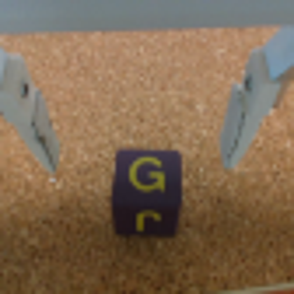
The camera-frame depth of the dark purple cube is 18.6 centimetres.
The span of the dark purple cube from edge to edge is 3.3 centimetres.
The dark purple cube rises 3.6 centimetres from the table.
